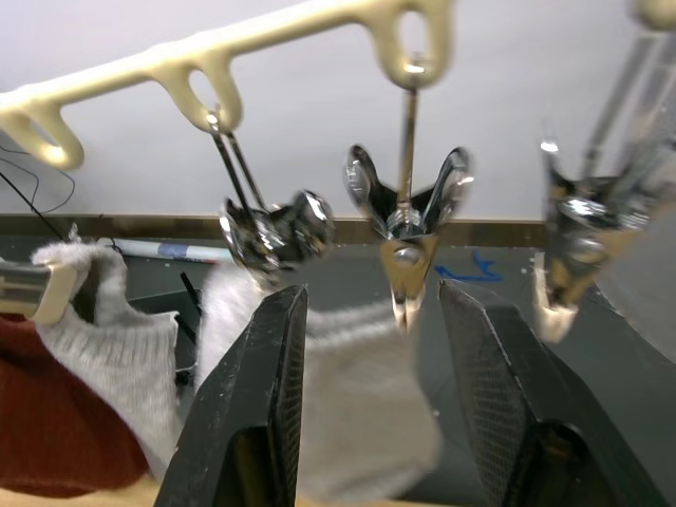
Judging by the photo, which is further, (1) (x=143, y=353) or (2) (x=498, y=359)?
(1) (x=143, y=353)

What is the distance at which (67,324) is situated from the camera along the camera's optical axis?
15.4 centimetres

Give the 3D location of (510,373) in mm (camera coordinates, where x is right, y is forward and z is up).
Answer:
(27, 66, -20)

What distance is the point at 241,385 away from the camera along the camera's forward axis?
0.065m

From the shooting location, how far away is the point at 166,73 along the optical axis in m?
0.131

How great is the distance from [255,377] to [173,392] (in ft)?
0.479

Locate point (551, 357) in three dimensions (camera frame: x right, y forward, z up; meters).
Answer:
(0.035, 0.067, -0.018)

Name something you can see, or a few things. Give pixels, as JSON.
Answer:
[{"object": "metal clip", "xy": [273, 236]}]

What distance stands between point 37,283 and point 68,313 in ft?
0.054

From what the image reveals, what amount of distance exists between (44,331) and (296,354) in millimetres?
123

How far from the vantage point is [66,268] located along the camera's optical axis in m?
0.149

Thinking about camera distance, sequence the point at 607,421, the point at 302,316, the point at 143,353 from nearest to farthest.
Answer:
the point at 607,421 < the point at 302,316 < the point at 143,353

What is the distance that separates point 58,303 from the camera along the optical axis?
149 millimetres

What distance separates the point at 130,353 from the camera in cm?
17.0

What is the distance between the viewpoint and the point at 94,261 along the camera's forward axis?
159mm

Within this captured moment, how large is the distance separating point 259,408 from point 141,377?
13.9cm

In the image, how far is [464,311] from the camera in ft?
0.291

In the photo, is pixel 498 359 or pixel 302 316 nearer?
pixel 498 359
